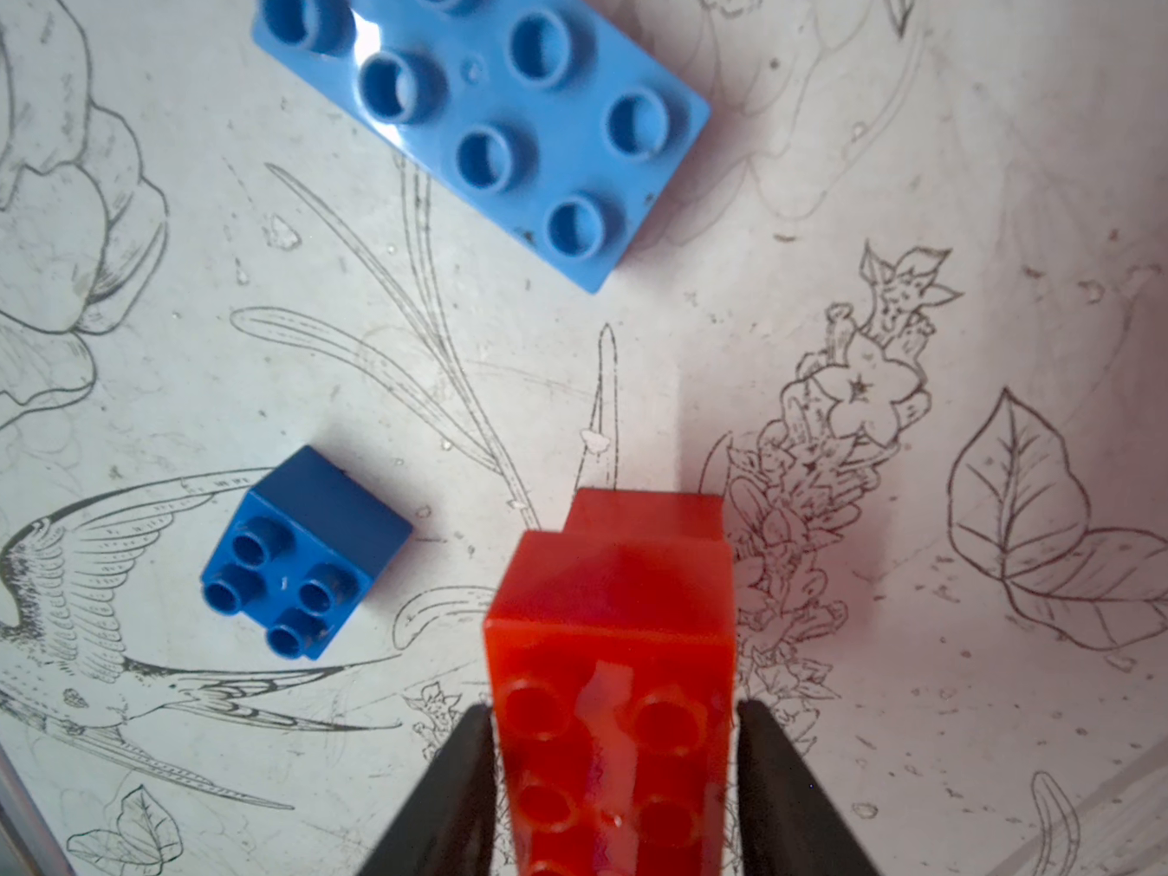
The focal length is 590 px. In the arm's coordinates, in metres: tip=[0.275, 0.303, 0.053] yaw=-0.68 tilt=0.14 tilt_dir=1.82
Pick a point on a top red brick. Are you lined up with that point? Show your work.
Top red brick: pixel (611, 706)
Going straight down, the gripper lands at: (617, 740)
Error right in the picture ≈ 0.001 m
Error up in the picture ≈ 0.020 m
Picture right, in the arm's axes = (cos(yaw), sin(yaw)) = (cos(-0.68), sin(-0.68)) = (0.778, -0.629)
Picture up, in the arm's axes = (-sin(yaw), cos(yaw)) = (0.629, 0.778)
Move = error right × picture right + error up × picture up = 0.001 × (0.778, -0.629) + 0.020 × (0.629, 0.778) = (0.013, 0.015) m
Target = tip + move = (0.275, 0.303) + (0.013, 0.015) = (0.288, 0.318) m
Distance to move = √(0.013² + 0.015²) = 0.01985 m
Lined up (within 0.02 m)? 0.01985 < 0.02, so yes
